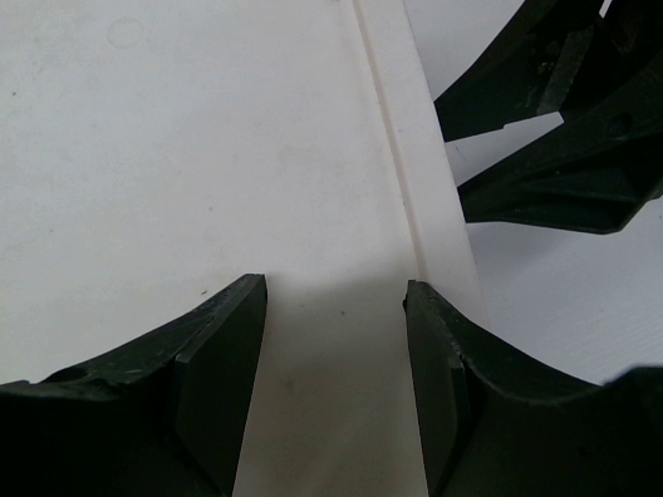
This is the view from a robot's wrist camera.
**what is distance of the spot at pixel (431, 202) to the camera
Tell me briefly.**
Close to 14.9 centimeters.

**So how far is the spot at pixel (431, 202) from the spot at pixel (603, 330)? Tell me briefly.**
29.1 centimeters or so.

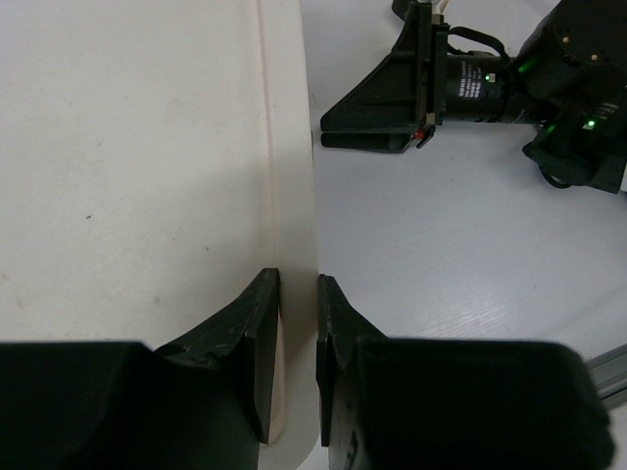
**what is distance of the spot at pixel (270, 240) to the camera
Tell me briefly.**
Close to 14.9 centimeters.

**So how far is the spot at pixel (465, 29) from the spot at pixel (313, 442)? Tell me briefly.**
42.3 centimeters or so.

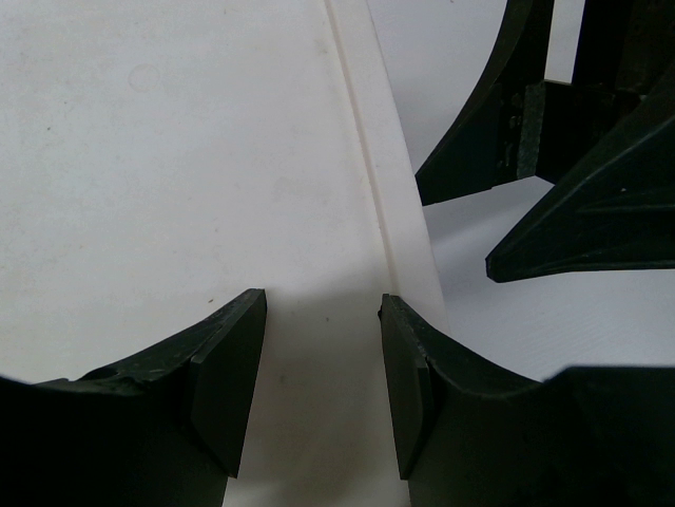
**what is distance of the spot at pixel (581, 375) to the camera
Tell me briefly.**
Close to 3.4 centimeters.

**So how far is the spot at pixel (242, 398) from the spot at pixel (592, 362)? Tell me briefly.**
36.2 centimeters or so.

